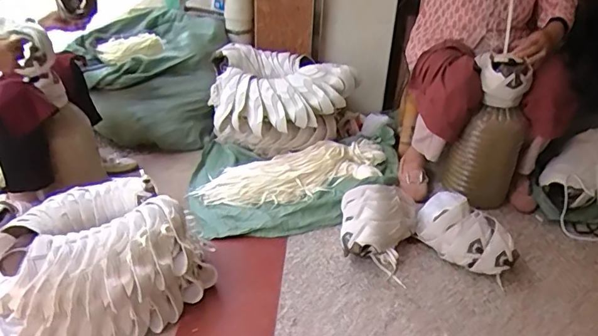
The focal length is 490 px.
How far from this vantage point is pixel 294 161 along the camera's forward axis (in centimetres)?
153.2

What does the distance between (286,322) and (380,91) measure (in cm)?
103.4

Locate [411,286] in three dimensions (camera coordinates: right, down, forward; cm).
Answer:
(28.0, 29.6, 121.2)

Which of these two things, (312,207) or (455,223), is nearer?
(455,223)

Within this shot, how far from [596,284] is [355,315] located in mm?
638

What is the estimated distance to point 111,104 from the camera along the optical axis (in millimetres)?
2133

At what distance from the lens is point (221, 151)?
1.65 metres

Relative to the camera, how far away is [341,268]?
124.4 cm

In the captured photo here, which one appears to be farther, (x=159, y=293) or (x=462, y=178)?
(x=462, y=178)

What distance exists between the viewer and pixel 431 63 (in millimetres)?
1380

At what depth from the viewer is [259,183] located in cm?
148.7

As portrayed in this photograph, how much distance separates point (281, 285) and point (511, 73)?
2.592ft

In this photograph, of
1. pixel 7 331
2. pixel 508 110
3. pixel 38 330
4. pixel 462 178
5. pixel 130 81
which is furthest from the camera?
pixel 130 81

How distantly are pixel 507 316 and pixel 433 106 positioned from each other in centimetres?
55.4

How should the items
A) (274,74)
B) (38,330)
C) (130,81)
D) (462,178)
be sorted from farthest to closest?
(130,81), (274,74), (462,178), (38,330)

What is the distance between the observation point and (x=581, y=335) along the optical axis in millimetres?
1106

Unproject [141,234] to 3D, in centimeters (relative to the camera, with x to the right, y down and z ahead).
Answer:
(-33.7, 14.1, 104.1)

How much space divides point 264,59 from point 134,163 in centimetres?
62.6

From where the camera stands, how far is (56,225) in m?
1.12

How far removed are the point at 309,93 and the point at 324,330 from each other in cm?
73.7

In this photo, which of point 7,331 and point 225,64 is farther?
point 225,64

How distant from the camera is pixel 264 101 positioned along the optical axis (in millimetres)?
1512

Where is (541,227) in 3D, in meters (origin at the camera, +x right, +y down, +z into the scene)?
(0.704, 0.175, 1.420)
